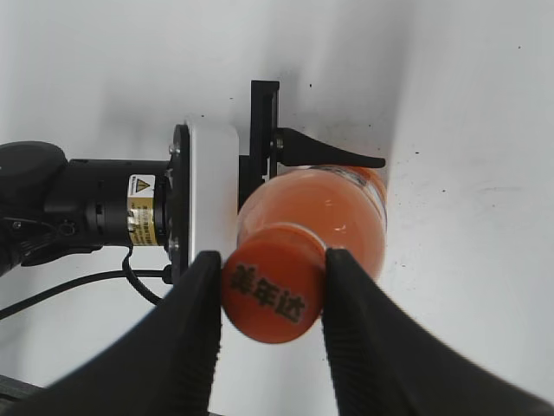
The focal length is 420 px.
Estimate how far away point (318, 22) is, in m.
0.332
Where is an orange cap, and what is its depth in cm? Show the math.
Location: (273, 275)
Opposite edges: (273, 224), (273, 342)
Span in pixels = 342 - 224 = 118 px
True span ≈ 3.2 cm
Depth = focal length · true span / span in pixels = 420 · 3.2 / 118 = 11.4 cm
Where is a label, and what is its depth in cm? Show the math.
Location: (141, 227)
Opposite edges: (140, 174), (142, 244)
Span in pixels = √((142 - 140)² + (244 - 174)²) = 70 px
True span ≈ 4.4 cm
Depth = focal length · true span / span in pixels = 420 · 4.4 / 70 = 26.4 cm
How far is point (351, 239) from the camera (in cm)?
15.3
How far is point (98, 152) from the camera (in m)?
0.398
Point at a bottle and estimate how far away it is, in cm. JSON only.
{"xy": [310, 210], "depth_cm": 15.2}
